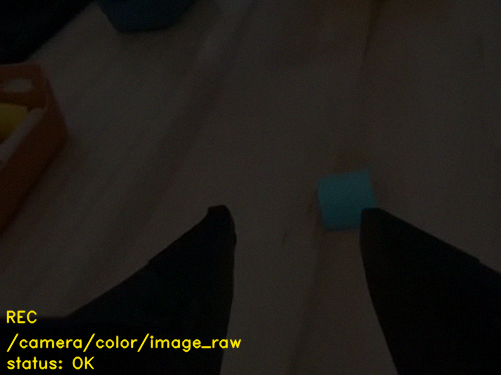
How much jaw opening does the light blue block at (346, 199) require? 30 mm.
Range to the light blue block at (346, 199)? 243 mm.
